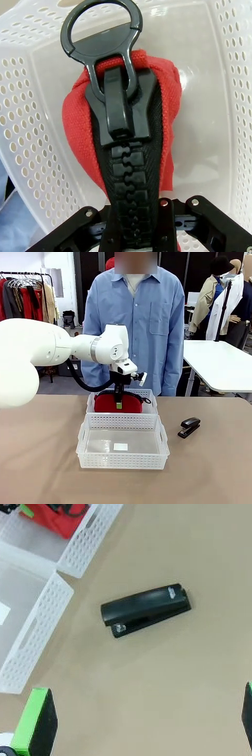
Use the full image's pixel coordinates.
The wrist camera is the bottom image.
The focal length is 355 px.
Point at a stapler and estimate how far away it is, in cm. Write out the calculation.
Pixel: (146, 609)
Edge pixels: (104, 623), (187, 595)
Span in pixels = √((187 - 104)² + (623 - 595)²) = 88 px
True span ≈ 11.5 cm
Distance from the camera = focal length · true span / span in pixels = 355 · 11.5 / 88 = 46.4 cm
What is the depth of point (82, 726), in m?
0.48
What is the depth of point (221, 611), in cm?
46.9
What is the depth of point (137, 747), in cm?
43.8
